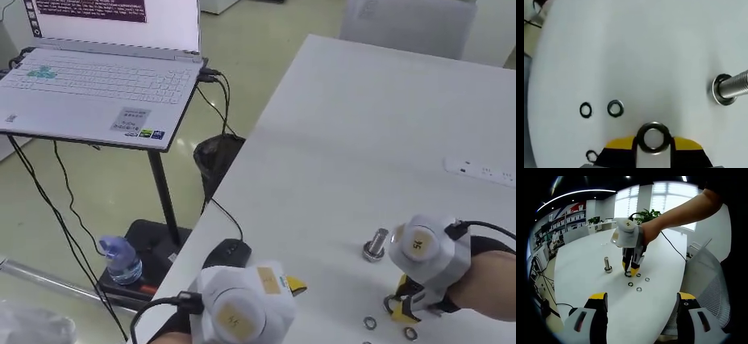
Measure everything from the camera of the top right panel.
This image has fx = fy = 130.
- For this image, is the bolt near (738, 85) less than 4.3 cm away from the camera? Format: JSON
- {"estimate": false}
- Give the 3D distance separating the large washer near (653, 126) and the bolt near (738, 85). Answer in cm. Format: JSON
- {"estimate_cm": 8.9}
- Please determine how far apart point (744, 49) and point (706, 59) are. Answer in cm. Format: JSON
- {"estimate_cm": 7.2}
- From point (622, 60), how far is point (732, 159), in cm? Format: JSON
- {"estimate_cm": 18.6}
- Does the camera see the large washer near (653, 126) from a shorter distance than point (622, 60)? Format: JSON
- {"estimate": true}
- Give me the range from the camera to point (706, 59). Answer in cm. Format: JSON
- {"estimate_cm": 13.1}
